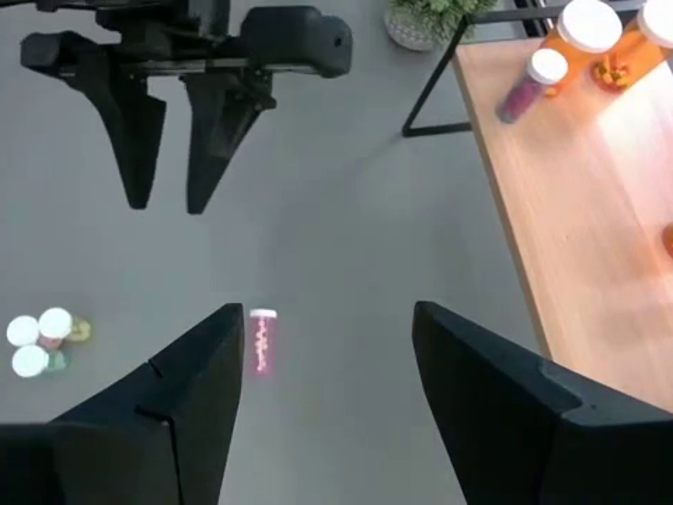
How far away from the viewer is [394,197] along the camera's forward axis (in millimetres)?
525

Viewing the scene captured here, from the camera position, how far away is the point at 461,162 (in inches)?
21.70

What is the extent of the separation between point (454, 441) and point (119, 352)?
420 millimetres

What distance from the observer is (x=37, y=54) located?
9.40 inches

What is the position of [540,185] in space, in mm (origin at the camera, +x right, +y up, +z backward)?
(164, 54, -384)

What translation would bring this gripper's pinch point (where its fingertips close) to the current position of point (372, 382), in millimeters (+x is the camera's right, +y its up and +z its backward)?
(34, -111, -350)

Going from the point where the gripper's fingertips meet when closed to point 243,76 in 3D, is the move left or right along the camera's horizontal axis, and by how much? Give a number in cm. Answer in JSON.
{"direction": "left", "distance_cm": 4.7}

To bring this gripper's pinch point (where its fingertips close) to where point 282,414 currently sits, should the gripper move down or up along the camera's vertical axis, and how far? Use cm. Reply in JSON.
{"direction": "down", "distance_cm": 13.8}

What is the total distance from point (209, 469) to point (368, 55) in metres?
0.583

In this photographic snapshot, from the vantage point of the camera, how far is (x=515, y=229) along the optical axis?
1.209 ft

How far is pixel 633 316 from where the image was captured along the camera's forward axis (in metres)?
0.360

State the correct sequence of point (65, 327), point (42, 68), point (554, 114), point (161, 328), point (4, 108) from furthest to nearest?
point (4, 108) → point (161, 328) → point (554, 114) → point (65, 327) → point (42, 68)

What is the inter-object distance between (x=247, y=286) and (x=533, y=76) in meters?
0.314

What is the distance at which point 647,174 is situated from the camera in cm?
40.1

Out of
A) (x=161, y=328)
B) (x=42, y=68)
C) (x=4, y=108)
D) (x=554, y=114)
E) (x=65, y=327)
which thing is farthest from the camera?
(x=4, y=108)

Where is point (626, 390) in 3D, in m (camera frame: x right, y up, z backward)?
(0.204, -0.098, -0.342)

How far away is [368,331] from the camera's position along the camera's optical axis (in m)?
0.474

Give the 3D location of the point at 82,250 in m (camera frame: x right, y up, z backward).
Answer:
(-0.267, 0.002, -0.456)

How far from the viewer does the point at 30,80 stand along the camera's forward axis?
19.95 inches

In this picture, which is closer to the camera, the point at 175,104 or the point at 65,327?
the point at 65,327

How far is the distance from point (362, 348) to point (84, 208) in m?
0.331

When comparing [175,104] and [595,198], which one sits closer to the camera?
[595,198]

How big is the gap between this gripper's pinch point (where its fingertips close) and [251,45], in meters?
0.157

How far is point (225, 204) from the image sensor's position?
49.3cm

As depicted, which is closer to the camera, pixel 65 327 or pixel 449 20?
pixel 65 327

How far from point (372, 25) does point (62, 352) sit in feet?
1.743

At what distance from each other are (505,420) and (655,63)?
1.404ft
